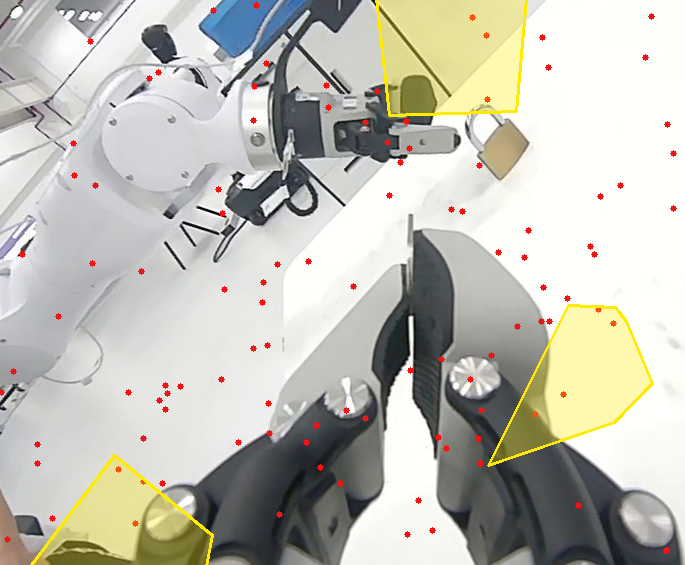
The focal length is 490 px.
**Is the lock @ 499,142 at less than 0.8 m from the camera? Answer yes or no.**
yes

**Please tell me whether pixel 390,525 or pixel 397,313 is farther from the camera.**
pixel 390,525

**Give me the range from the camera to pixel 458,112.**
about 0.596 m

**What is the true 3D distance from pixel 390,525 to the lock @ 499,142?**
about 0.321 m

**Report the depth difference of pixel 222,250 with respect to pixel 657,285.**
about 4.124 m

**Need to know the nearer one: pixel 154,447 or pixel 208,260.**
pixel 154,447

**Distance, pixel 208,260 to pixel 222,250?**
about 0.225 m

